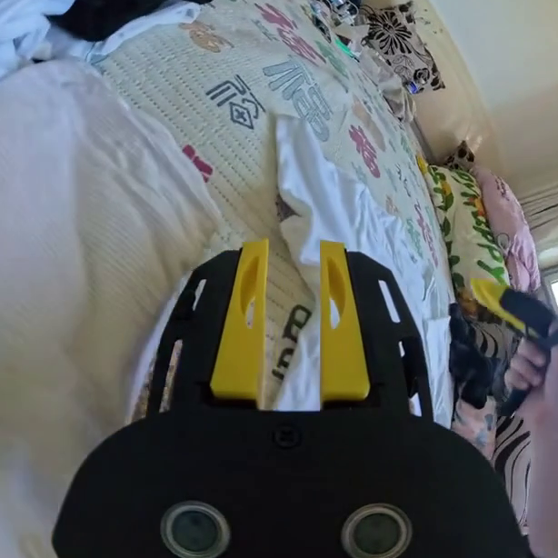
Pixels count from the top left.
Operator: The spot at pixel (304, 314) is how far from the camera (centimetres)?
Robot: 25.9 cm or so.
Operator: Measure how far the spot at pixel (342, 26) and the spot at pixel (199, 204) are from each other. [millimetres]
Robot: The distance is about 1462 mm.
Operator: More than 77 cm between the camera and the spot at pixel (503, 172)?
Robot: Yes.
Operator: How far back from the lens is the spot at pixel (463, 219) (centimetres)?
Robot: Depth: 121.7 cm.
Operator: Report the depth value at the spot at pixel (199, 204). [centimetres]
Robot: The depth is 14.4 cm.
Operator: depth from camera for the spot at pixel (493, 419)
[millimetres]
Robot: 678 mm from the camera.
